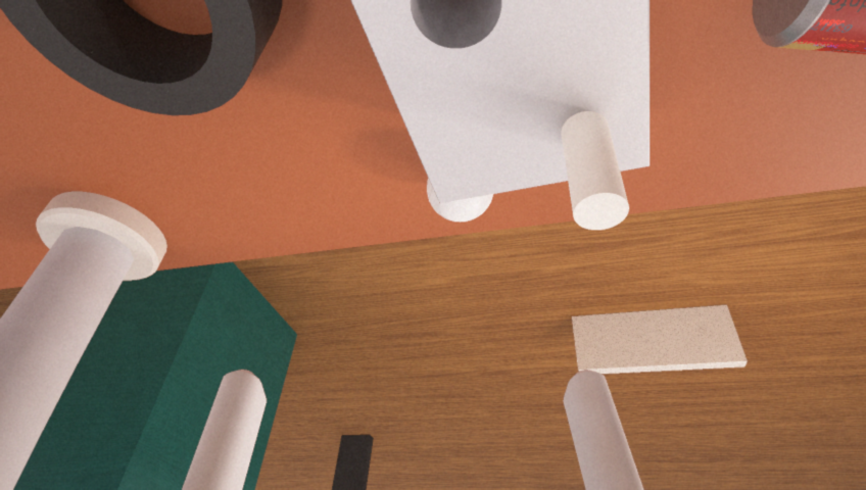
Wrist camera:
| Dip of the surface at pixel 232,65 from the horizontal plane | 0 deg |
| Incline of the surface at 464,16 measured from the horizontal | 90 deg |
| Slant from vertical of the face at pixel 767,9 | 0 deg |
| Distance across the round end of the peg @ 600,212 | 2 centimeters |
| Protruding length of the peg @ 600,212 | 5 centimeters |
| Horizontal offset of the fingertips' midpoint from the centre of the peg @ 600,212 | 7 centimeters |
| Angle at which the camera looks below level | 40 deg |
